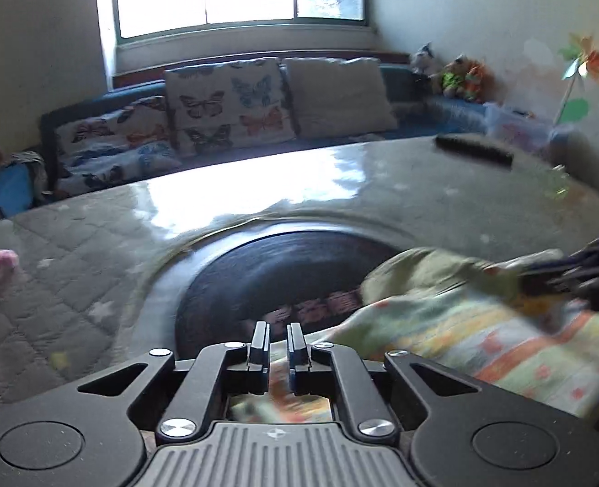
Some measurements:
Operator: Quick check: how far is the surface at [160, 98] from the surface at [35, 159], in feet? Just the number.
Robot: 2.3
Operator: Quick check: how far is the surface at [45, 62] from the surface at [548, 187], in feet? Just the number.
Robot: 7.1
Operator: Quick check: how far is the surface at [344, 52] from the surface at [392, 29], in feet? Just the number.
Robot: 1.7
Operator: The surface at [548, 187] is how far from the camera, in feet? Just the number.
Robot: 1.5
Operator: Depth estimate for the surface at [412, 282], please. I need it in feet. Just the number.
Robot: 0.9
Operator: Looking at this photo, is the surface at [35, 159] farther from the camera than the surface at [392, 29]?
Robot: Nope.
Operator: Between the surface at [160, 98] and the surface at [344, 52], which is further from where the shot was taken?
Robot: surface at [344, 52]
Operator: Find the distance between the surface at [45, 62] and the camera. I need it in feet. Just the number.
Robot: 4.1
